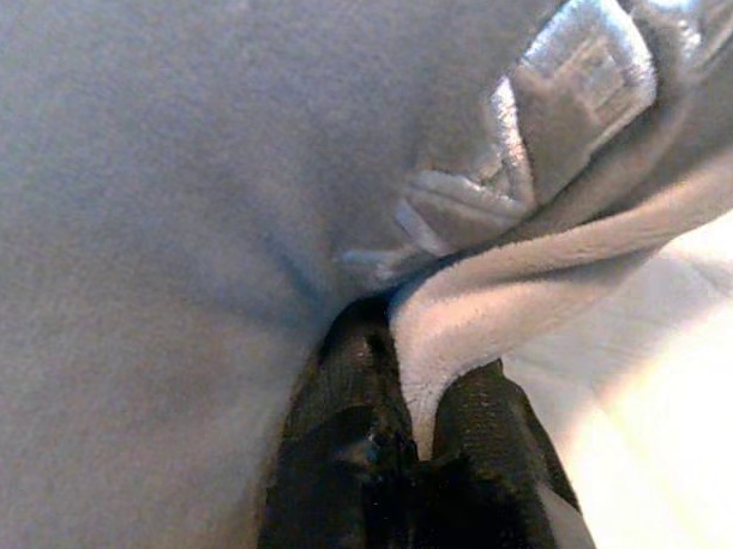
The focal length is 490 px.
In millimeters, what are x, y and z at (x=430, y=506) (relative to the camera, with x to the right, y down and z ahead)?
(8, 30, 63)

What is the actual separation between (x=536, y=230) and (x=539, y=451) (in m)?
0.029

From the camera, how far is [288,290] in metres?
0.070

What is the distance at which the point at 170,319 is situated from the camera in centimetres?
6.3

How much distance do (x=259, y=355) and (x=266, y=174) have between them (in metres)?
0.028

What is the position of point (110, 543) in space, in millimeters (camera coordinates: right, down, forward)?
(-34, 36, 64)

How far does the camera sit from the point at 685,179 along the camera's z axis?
6.6 centimetres

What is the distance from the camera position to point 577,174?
0.066 meters

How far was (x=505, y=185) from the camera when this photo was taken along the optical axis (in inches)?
2.56

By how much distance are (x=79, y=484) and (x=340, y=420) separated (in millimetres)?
34

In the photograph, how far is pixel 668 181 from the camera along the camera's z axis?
0.219 ft

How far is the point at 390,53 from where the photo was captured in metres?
0.056

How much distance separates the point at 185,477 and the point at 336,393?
0.026 meters

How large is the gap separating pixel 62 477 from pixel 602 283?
77mm

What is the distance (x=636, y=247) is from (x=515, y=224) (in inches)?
0.67

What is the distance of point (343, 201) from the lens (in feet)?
0.211

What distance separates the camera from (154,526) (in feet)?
0.220

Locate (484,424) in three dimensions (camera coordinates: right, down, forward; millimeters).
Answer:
(15, 19, 62)
